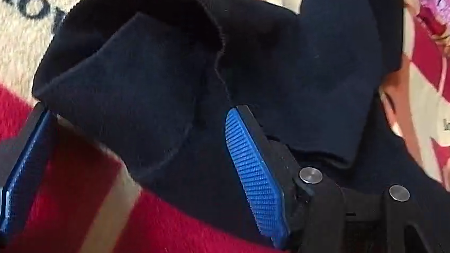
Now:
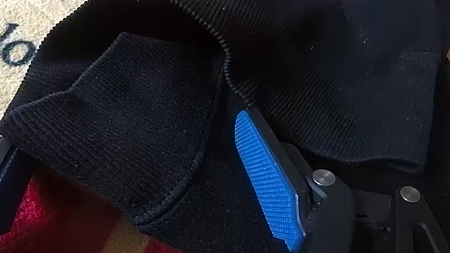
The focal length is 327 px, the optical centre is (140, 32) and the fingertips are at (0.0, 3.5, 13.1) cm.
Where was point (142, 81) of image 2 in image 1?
[149, 58]
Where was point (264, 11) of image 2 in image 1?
[246, 17]
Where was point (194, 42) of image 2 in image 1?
[191, 32]
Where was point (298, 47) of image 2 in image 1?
[265, 52]
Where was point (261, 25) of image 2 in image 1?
[244, 29]
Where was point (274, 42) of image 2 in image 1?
[249, 45]
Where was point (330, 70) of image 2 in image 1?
[285, 76]
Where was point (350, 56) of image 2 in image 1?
[301, 68]
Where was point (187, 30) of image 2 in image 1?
[193, 22]
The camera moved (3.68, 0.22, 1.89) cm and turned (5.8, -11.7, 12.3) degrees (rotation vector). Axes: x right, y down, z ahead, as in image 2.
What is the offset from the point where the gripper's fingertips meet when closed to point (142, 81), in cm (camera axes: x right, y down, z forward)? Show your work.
In image 1: (149, 58)
Lens distortion: small
With the camera's turn undone = (149, 58) rotated by (-5.8, 11.7, -12.3) degrees = (227, 83)
Shift in x = 227 − 142 = 85 px
Pixels from centre = 227 − 140 = 87 px
Depth = (focal length × move right − pixels from centre × move ahead) / shift = (327 × 3.68 − 87 × 1.89) / 85 = (1203.36 − 164.43) / 85 = 1038.93 / 85 = 12.2 cm
Right of the camera = (x − centre x) × depth / focal length = (142 − 140) × 12.2 / 327 = 0.1 cm
Down from the camera = (y − centre y) × depth / focal length = (81 − 32) × 12.2 / 327 = 1.8 cm
From the fingertips = (right, down, depth) − fingertips = (0.1, 1.8, 12.2) − (0.0, 3.5, 13.1) = (0.1, -1.7, -0.9) cm
Between the fingers? no
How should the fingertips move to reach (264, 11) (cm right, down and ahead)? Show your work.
In image 1: (246, 17)
Lens distortion: small
With the camera's turn undone = (246, 17) rotated by (-5.8, 11.7, -12.3) degrees = (323, 18)
Shift in x = 323 − 264 = 59 px
Pixels from centre = 323 − 140 = 183 px
Depth = (focal length × move right − pixels from centre × move ahead) / shift = (327 × 3.68 − 183 × 1.89) / 59 = (1203.36 − 345.87) / 59 = 857.49 / 59 = 14.5 cm
Right of the camera ≈ 5.8 cm
Down from the camera ≈ -1.0 cm
From the fingertips = (right, down, depth) − fingertips = (5.8, -1.0, 14.5) − (0.0, 3.5, 13.1) = (5.8, -4.5, 1.4) cm
Between the fingers? no
